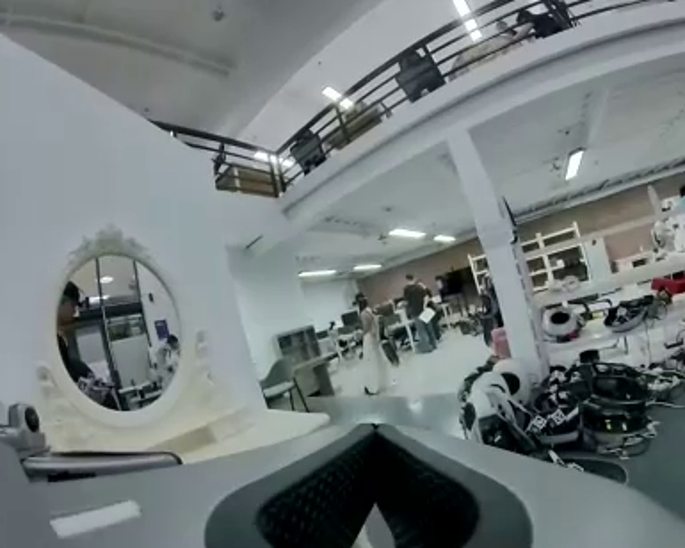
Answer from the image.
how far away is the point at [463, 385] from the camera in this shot 1.678 m
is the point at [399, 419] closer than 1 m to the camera nope
